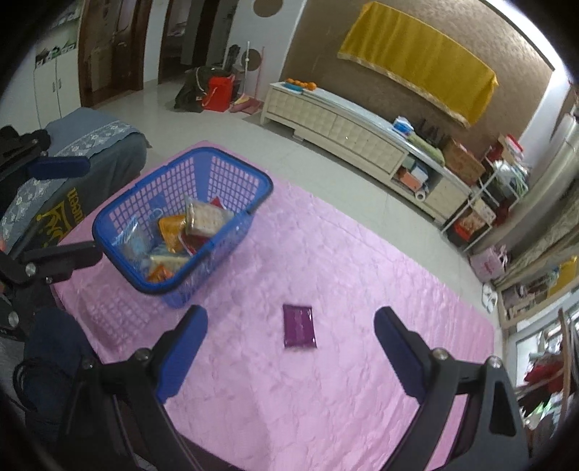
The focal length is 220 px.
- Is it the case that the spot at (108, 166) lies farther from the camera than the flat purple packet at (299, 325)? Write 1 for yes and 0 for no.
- 1
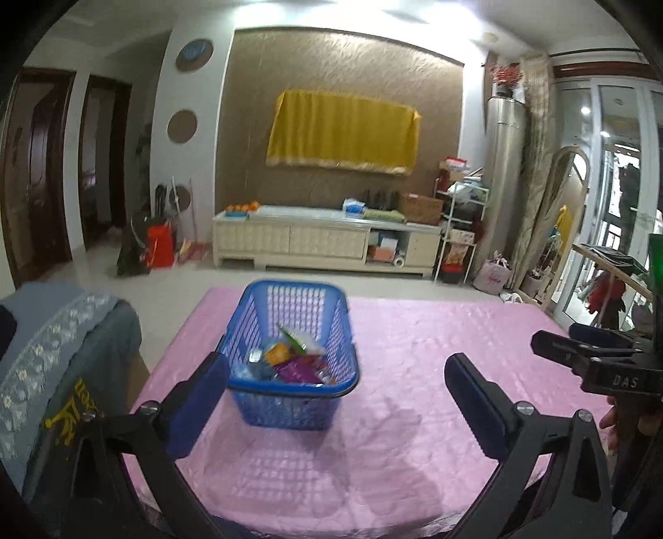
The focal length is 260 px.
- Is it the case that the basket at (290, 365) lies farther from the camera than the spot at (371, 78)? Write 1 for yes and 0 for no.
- 0
